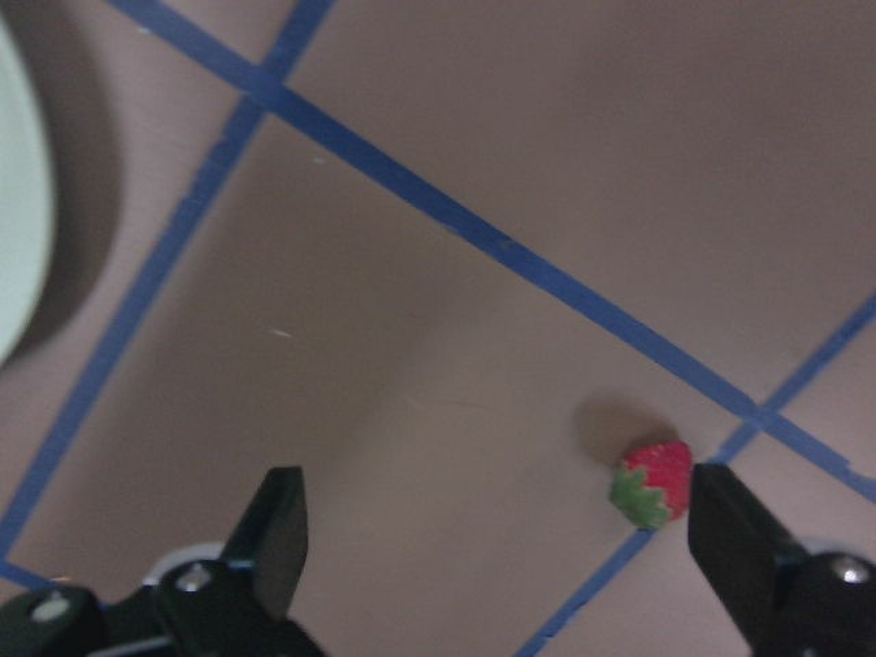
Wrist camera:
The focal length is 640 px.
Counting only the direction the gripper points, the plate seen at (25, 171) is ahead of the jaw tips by 5.7 cm.
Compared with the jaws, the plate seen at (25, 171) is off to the left.
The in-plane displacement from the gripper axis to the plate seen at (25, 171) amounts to 14.7 cm to the left and 7.7 cm up.
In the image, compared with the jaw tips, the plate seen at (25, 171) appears higher.
